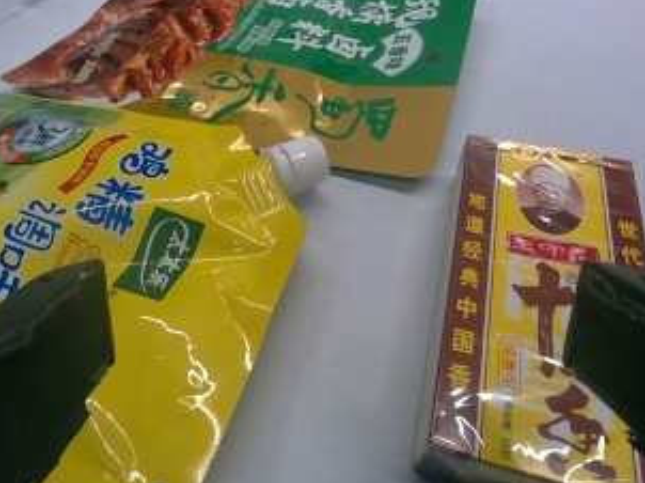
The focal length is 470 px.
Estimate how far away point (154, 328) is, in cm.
14.4
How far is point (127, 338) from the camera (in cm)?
14.2
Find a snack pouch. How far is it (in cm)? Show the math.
Location: (291, 65)
Endpoints: (16, 84), (455, 84)
Span in the image = 455 - 16 = 439 px
True span ~ 22.6 cm
Distance from the camera = focal length * true span / span in the image = 470 * 22.6 / 439 = 24.2 cm
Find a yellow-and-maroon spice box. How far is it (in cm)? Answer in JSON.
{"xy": [522, 437], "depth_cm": 11.3}
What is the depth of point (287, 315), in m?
0.16
